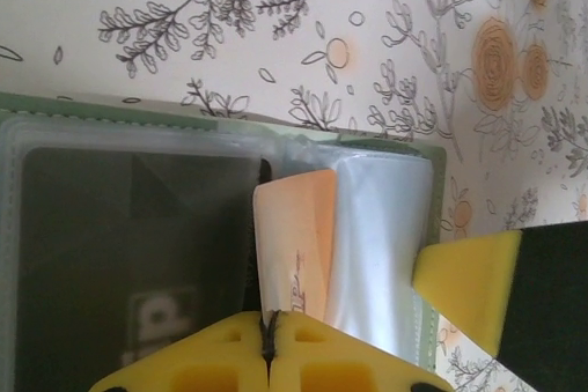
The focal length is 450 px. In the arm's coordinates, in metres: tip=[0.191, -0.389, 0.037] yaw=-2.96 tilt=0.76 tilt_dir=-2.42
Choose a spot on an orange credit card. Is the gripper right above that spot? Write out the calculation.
Orange credit card: at (293, 207)
Going straight down, the gripper lands at: (218, 308)
Offset right in the image ≈ 0.017 m
Offset up in the image ≈ 0.024 m
Image right, in the arm's axes = (cos(yaw), sin(yaw)) = (cos(-2.96), sin(-2.96)) = (-0.984, -0.181)
Image up, in the arm's axes = (-sin(yaw), cos(yaw)) = (0.181, -0.984)
Move = offset right × image right + offset up × image up = 0.017 × (-0.984, -0.181) + 0.024 × (0.181, -0.984) = (-0.012, -0.027) m
Goal = tip + move = (0.191, -0.389) + (-0.012, -0.027) = (0.179, -0.416) m
Distance to move = √((-0.012)² + (-0.027)²) = 0.030 m
Lined up (within 0.02 m)? 0.030 ≥ 0.02, so no
